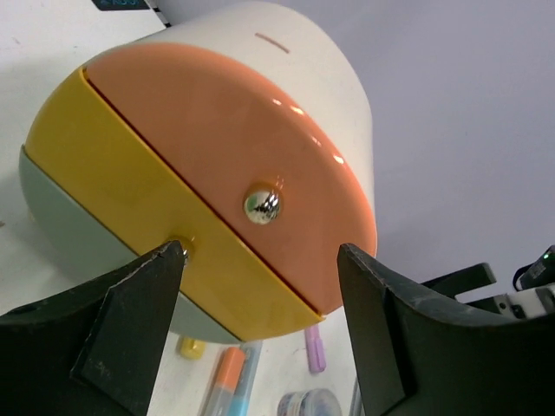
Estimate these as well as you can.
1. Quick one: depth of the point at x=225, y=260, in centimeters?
approximately 22.0 centimeters
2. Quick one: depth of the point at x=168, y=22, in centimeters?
approximately 60.5 centimeters
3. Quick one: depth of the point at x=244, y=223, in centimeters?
approximately 20.1 centimeters
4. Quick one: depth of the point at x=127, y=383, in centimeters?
approximately 9.8 centimeters
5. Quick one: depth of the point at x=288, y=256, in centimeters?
approximately 21.1 centimeters
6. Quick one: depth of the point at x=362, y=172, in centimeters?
approximately 19.1 centimeters
